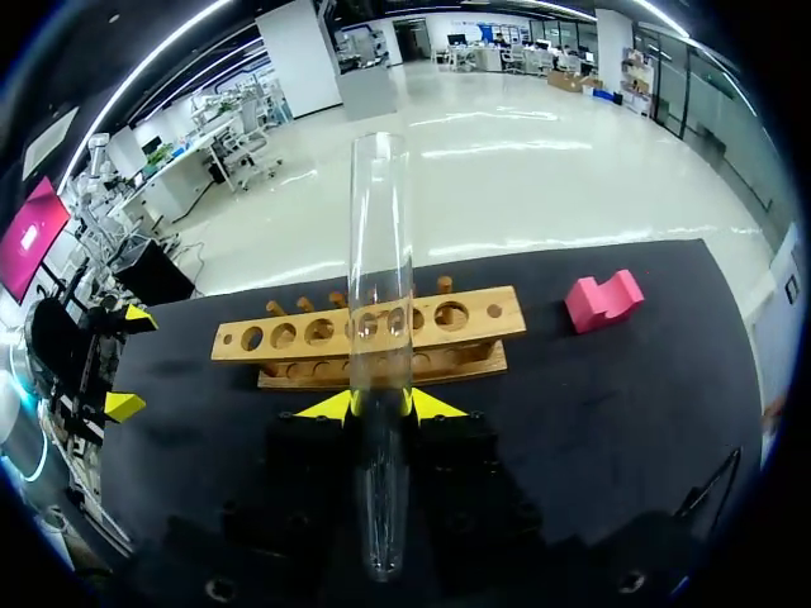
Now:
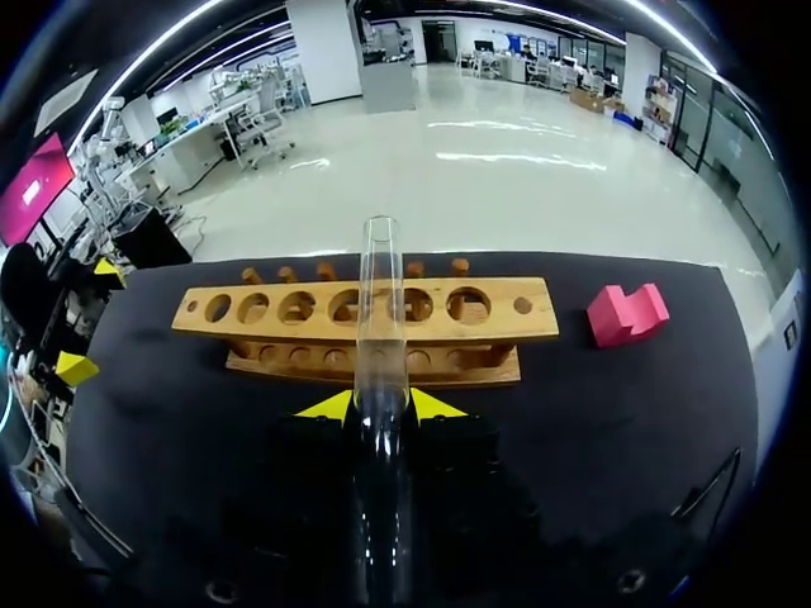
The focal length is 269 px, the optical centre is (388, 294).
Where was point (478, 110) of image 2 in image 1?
[458, 105]
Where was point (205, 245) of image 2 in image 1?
[206, 271]
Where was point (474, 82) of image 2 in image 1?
[451, 77]
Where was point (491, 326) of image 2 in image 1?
[469, 330]
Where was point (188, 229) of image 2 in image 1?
[187, 257]
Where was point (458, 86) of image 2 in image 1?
[436, 83]
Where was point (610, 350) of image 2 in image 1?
[588, 334]
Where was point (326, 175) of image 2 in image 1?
[316, 188]
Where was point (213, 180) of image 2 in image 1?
[206, 205]
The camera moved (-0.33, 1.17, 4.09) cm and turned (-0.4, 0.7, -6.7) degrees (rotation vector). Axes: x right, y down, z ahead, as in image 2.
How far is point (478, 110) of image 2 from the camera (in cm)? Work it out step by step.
In image 1: (458, 105)
Lens distortion: too large to triangulate
Depth ≈ 277.2 cm
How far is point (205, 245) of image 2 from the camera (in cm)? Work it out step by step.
In image 1: (206, 271)
Lens distortion: too large to triangulate
Depth ≈ 170.2 cm
